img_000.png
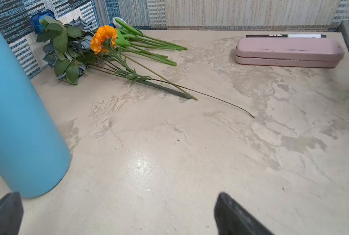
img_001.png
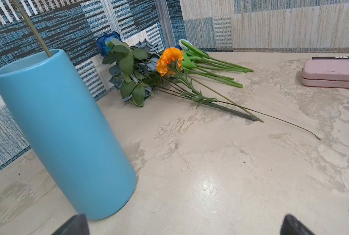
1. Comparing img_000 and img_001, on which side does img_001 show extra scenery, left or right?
Left.
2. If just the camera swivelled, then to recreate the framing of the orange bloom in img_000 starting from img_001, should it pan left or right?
Right.
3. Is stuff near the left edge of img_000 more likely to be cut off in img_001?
No.
